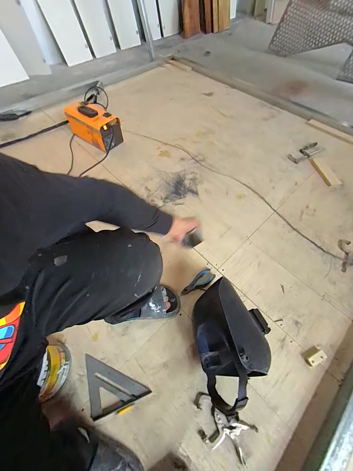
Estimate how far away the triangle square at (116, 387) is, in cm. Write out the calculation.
Opposite edges: (93, 357), (94, 421)
True size ≈ 20.3 cm
Size in pixels = √((94 − 93)² + (421 − 357)²) = 64 px
Focal length ≈ 190 px
Distance = focal length × true size / size in pixels = 190 × 20.3 / 64 = 60.3 cm
